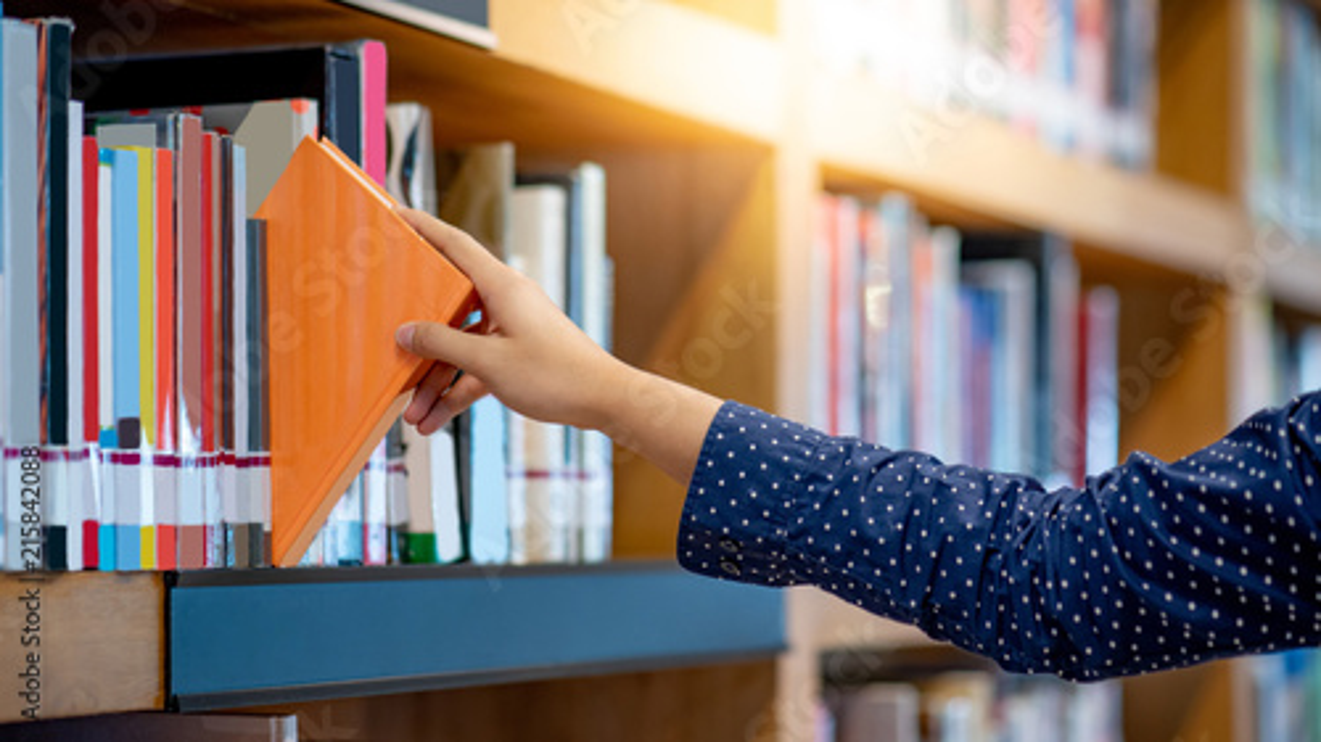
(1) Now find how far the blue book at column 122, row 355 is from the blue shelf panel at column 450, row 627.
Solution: approx. 0.3 meters
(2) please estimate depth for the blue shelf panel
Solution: approx. 1.6 meters
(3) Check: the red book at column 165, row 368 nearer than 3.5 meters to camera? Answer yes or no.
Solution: yes
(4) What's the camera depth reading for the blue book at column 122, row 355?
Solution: approx. 1.4 meters
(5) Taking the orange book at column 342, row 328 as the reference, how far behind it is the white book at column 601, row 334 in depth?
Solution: approx. 0.3 meters
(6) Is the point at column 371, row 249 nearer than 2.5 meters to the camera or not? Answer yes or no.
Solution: yes
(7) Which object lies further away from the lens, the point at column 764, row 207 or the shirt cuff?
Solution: the point at column 764, row 207
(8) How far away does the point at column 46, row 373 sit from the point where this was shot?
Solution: approx. 1.4 meters
